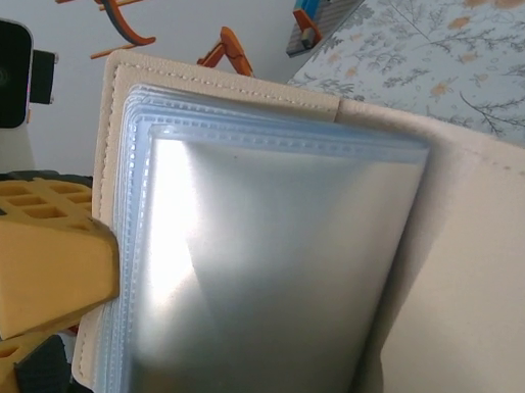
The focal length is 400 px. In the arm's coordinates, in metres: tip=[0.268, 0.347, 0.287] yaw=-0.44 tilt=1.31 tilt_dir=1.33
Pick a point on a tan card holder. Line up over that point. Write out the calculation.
Tan card holder: pixel (447, 380)
Spot straight below the gripper: (216, 352)
Gap right in the image ≈ 0.044 m
Gap up in the image ≈ -0.014 m
Image right, in the arm's axes = (cos(yaw), sin(yaw)) = (cos(-0.44), sin(-0.44)) = (0.905, -0.426)
Image up, in the arm's axes = (-sin(yaw), cos(yaw)) = (0.426, 0.905)
Move = gap right × image right + gap up × image up = 0.044 × (0.905, -0.426) + (-0.014) × (0.426, 0.905) = (0.034, -0.031) m
New position = tip + move = (0.268, 0.347) + (0.034, -0.031) = (0.302, 0.316) m
Length of the move = √(0.034² + (-0.031)²) = 0.046 m
Lined up before moving (within 0.02 m)? 0.046 ≥ 0.02, so no
